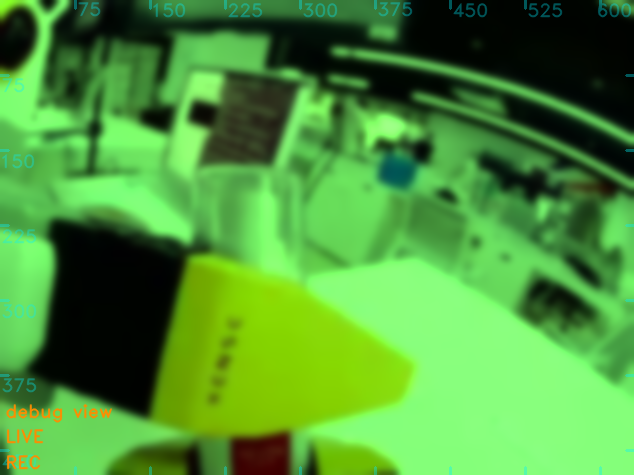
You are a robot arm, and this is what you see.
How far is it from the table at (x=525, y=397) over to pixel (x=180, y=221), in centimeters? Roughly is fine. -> Just about 71 centimeters.
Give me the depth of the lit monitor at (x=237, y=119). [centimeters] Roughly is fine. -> Somewhere near 56 centimeters.
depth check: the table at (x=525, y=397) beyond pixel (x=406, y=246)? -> No.
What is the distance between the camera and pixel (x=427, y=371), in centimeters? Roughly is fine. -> Maybe 59 centimeters.
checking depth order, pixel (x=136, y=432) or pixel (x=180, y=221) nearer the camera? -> Pixel (x=136, y=432) is nearer.
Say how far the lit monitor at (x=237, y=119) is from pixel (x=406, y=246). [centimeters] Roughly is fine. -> Roughly 180 centimeters in a straight line.
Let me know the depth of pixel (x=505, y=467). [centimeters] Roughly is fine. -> It's roughly 41 centimeters from the lens.
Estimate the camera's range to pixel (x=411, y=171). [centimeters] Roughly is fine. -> Somewhere near 289 centimeters.
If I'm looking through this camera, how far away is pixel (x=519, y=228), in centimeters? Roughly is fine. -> 321 centimeters, roughly.
